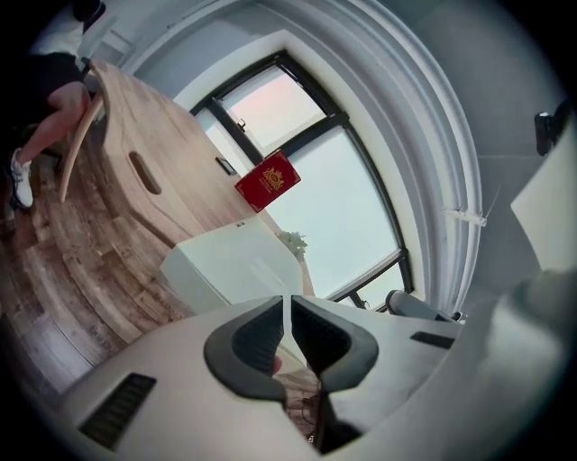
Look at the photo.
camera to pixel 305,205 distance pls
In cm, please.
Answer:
128.6 centimetres.
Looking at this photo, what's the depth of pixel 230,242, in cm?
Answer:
20.4 centimetres.
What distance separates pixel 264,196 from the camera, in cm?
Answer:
62.1 centimetres.
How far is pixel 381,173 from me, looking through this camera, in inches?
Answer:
44.0 inches.
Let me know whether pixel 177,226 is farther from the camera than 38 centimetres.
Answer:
No.
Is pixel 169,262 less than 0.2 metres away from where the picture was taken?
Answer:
Yes.
